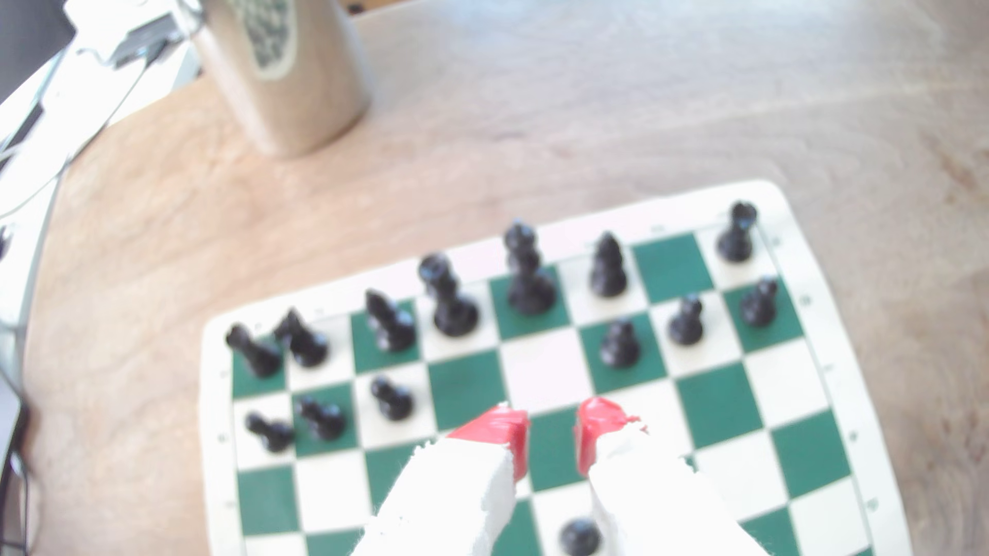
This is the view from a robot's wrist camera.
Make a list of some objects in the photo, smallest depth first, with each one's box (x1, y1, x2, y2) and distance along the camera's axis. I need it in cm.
1. black chess piece: [245, 412, 294, 453], 28.6 cm
2. black chess piece: [371, 375, 413, 421], 28.8 cm
3. black chess piece: [599, 318, 641, 369], 28.8 cm
4. black chess piece: [740, 277, 778, 327], 28.8 cm
5. black chess piece: [295, 396, 346, 441], 28.9 cm
6. black chess piece: [668, 293, 703, 345], 29.0 cm
7. black chess piece: [590, 232, 627, 298], 30.2 cm
8. green and white chessboard: [200, 182, 911, 556], 30.3 cm
9. black chess piece: [365, 289, 416, 352], 30.4 cm
10. black chess piece: [717, 202, 757, 263], 30.5 cm
11. black chess piece: [274, 308, 329, 368], 30.5 cm
12. black chess piece: [418, 253, 479, 337], 30.6 cm
13. black chess piece: [504, 220, 556, 316], 30.6 cm
14. black chess piece: [226, 324, 282, 378], 30.7 cm
15. metal cup: [175, 0, 370, 157], 34.5 cm

